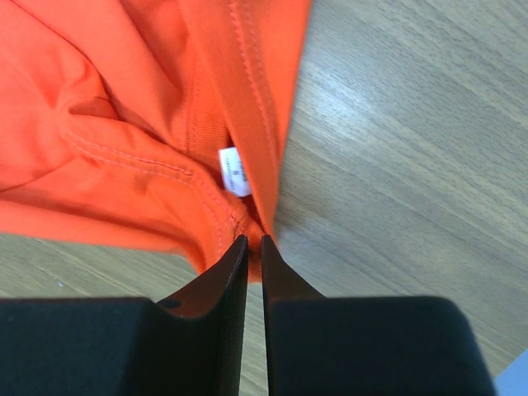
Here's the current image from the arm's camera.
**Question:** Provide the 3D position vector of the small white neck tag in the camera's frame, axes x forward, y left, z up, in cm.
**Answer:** (16.8, 1.6, 1.3)

